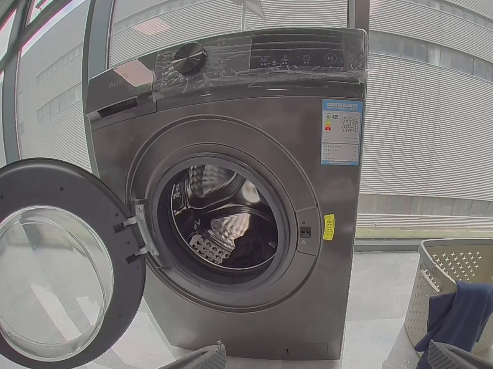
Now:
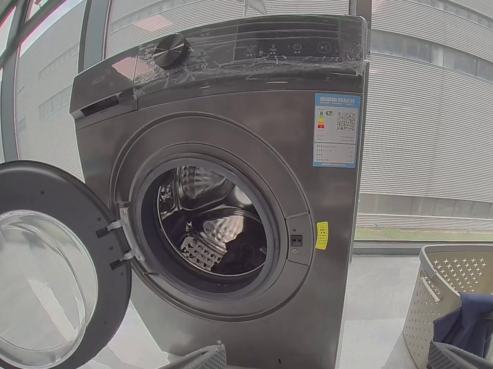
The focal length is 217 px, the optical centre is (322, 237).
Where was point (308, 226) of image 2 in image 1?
[316, 219]
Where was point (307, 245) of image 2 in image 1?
[315, 237]
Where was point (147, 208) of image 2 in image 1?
[163, 204]
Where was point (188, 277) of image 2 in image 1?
[200, 271]
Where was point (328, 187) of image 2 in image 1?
[334, 184]
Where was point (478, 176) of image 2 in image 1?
[474, 174]
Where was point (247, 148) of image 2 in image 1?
[261, 148]
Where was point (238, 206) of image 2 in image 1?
[245, 204]
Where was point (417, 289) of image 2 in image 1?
[417, 282]
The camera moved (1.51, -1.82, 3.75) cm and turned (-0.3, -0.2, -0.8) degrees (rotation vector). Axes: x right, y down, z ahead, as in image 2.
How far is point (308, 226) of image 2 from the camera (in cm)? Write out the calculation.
In image 1: (316, 219)
Lens distortion: small
Without the rotation = (316, 219) rotated by (0.3, 0.2, 0.8) degrees = (317, 218)
Parallax in x = 317 - 308 = 9 px, too small to triangulate
Depth ≈ 38.1 cm
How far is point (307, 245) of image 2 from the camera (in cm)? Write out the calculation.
In image 1: (315, 237)
Lens distortion: small
Without the rotation = (315, 237) rotated by (0.3, 0.2, 0.8) degrees = (316, 236)
Parallax in x = 316 - 307 = 9 px, too small to triangulate
Depth ≈ 39.8 cm
